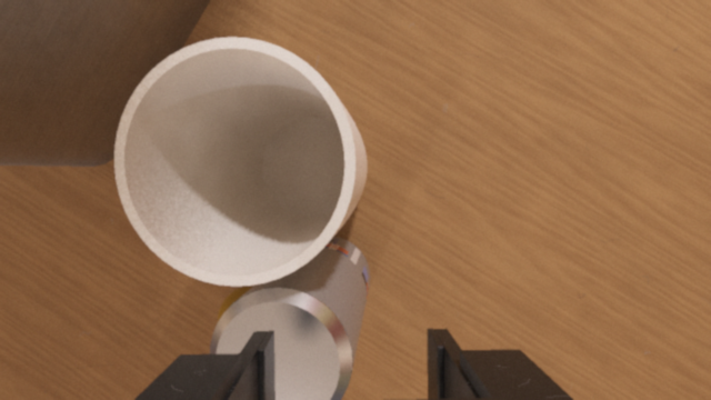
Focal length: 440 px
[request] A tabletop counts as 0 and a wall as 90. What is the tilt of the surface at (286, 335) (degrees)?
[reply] 0 degrees.
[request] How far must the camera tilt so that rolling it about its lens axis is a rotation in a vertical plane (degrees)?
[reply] 84 degrees.
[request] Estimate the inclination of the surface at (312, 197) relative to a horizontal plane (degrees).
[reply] 0 degrees.
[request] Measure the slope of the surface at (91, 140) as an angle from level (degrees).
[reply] 90 degrees.
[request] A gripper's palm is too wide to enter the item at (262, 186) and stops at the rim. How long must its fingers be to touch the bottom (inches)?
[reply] 5.4 inches.
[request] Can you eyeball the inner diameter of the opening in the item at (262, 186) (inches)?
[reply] 2.9 inches.
